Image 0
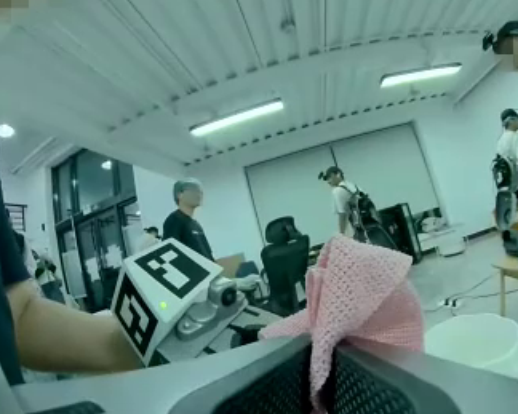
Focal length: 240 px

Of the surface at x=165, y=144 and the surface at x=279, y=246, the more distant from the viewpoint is the surface at x=165, y=144.
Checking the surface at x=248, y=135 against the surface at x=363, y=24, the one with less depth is the surface at x=363, y=24.
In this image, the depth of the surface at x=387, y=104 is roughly 12.6 ft.
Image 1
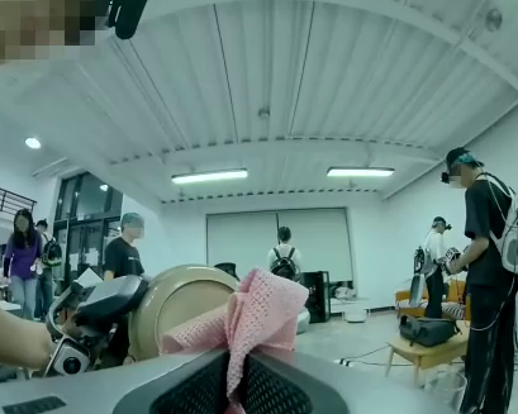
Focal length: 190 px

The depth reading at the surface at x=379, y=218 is 14.3 ft.
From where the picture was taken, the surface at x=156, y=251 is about 13.6 ft away.
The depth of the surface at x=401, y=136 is 8.7 ft.
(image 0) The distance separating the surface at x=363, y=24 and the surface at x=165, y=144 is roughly 10.6 ft.
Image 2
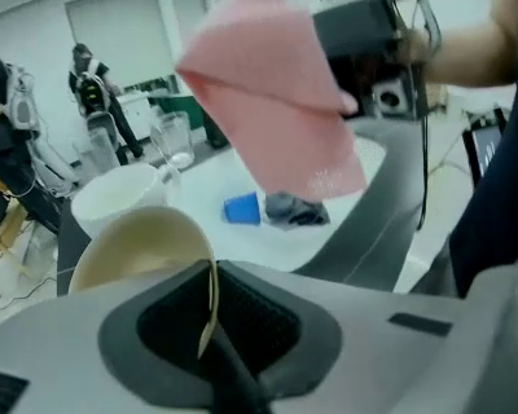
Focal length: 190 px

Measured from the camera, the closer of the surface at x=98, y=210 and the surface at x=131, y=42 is the surface at x=98, y=210.
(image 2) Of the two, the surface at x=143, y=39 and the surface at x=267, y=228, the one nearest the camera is the surface at x=267, y=228.
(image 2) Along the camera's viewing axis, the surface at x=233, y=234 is 0.9 ft out.
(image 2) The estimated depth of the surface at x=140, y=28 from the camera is 6.5 ft.
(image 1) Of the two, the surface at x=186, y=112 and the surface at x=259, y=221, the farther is the surface at x=259, y=221.
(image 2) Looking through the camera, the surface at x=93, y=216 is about 0.5 ft away.
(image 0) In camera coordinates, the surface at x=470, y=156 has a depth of 11.0 ft.
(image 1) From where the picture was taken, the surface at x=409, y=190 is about 12.3 ft away.
